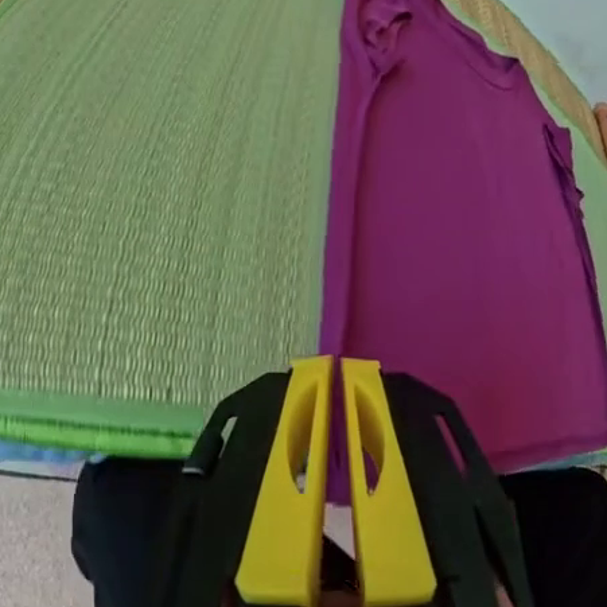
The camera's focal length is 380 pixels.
What is the Euclidean distance between the spot at pixel (23, 569) and the spot at pixel (226, 253) (m)?
=> 0.924 metres
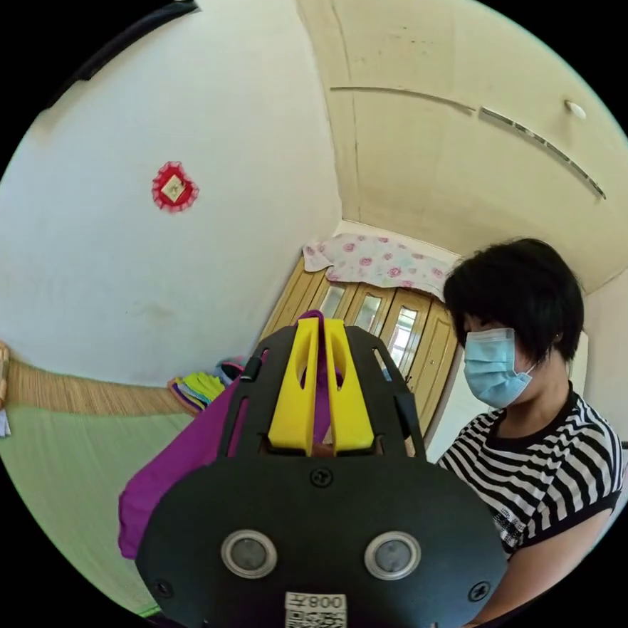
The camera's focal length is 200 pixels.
What is the Euclidean distance between the spot at pixel (181, 424) and the spot at pixel (295, 192) (m)?
=> 2.479 metres
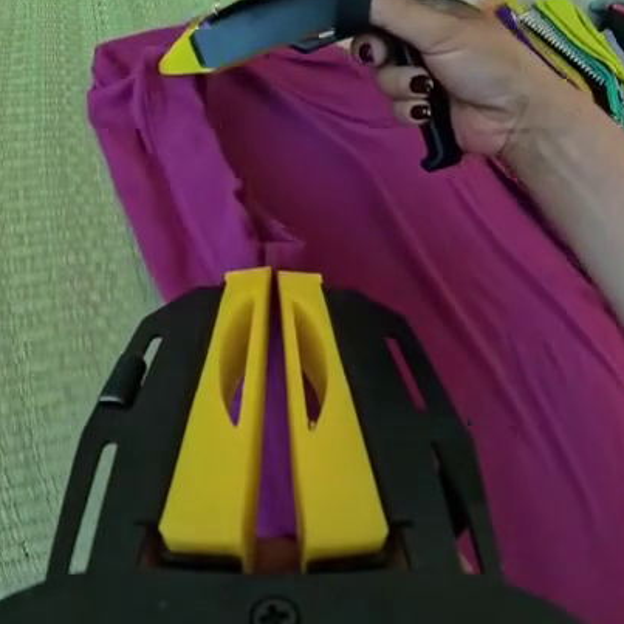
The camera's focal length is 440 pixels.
What is the Euclidean distance between the spot at pixel (581, 452) and the spot at pixel (610, 370) (m)?
=> 0.141 metres
